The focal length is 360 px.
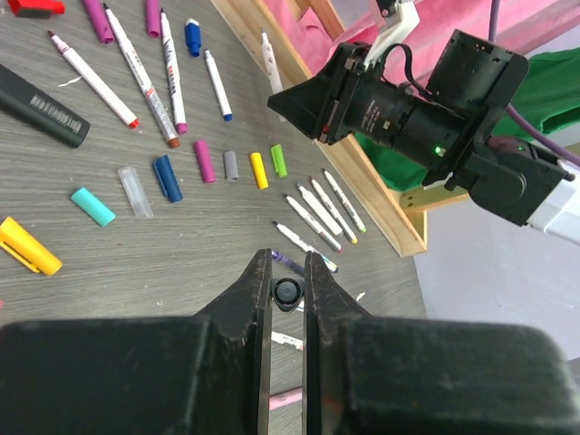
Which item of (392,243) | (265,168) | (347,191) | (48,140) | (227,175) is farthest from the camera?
(392,243)

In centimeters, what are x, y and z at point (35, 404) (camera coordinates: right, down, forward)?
(-2.2, 1.6, 3.0)

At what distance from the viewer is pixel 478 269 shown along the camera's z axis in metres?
0.76

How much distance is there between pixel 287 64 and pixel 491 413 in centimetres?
49.0

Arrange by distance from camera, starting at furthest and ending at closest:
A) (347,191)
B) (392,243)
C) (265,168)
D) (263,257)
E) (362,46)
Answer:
(392,243), (347,191), (265,168), (362,46), (263,257)

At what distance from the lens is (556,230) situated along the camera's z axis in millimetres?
308

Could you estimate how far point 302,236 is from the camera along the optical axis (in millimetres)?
461

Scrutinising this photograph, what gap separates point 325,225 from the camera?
1.682 ft

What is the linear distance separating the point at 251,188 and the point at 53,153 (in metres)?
0.20

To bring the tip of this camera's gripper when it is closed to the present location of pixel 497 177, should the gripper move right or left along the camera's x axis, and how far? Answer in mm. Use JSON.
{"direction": "right", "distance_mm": 178}

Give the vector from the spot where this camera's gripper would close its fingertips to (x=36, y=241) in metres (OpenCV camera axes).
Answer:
(-0.156, -0.003, 0.069)

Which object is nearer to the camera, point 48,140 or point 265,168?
point 48,140

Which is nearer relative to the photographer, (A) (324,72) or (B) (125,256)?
(B) (125,256)

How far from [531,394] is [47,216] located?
275 millimetres

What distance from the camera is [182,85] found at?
0.36 m

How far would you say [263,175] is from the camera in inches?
16.26

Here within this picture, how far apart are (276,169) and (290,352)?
21.8 centimetres

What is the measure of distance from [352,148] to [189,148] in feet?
0.91

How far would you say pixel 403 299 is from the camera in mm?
675

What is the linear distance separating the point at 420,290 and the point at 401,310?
0.14 meters

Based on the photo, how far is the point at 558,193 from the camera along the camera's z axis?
0.967 ft

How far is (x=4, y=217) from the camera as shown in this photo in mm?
216

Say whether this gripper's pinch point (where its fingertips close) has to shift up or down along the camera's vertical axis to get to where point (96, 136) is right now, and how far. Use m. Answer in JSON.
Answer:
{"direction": "up", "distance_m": 0.081}

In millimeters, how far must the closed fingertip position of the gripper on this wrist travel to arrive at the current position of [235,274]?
214

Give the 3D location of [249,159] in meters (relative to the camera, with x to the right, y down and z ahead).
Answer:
(-0.048, -0.069, 0.416)

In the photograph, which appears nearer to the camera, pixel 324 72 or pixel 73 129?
pixel 73 129

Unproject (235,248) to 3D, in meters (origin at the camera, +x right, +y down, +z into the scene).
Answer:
(-0.056, 0.030, 0.362)
